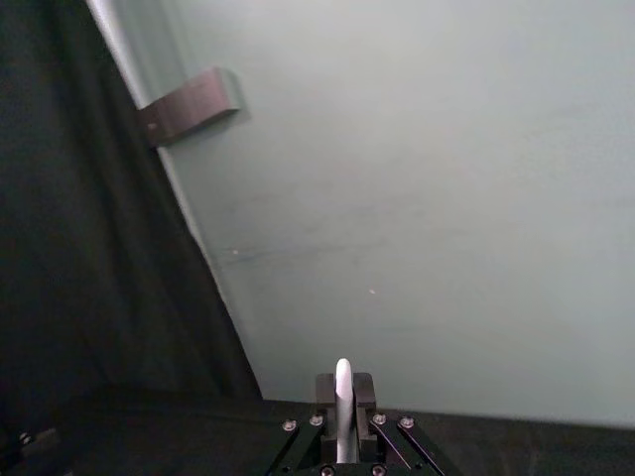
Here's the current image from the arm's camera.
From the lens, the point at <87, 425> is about 70.6 centimetres away.
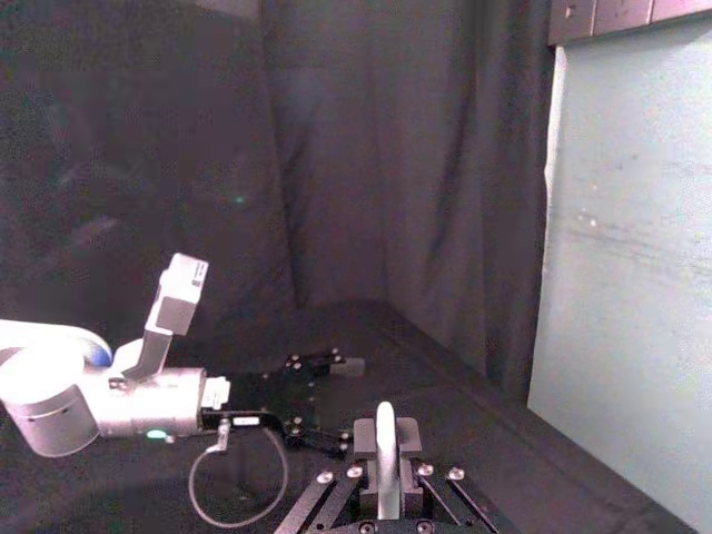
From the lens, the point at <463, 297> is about 91.6 centimetres away.
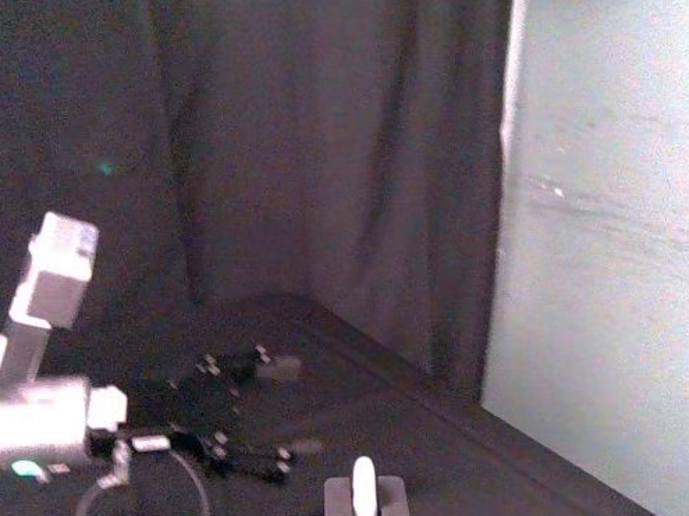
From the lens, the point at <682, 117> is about 66.2 centimetres away.
